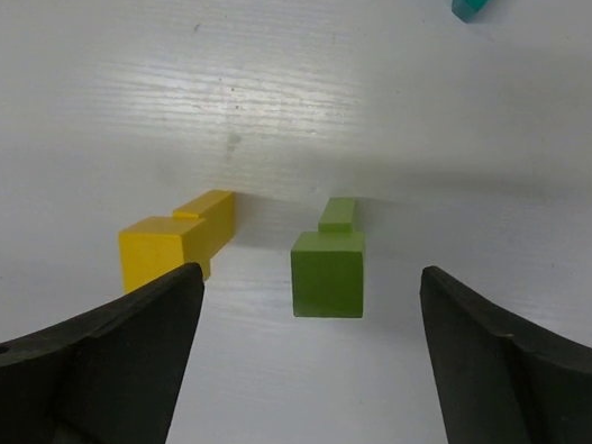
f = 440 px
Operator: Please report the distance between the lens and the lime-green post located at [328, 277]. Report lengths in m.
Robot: 0.151 m.
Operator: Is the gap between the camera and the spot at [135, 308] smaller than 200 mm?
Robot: Yes.
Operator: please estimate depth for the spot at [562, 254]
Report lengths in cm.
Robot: 20.6 cm.
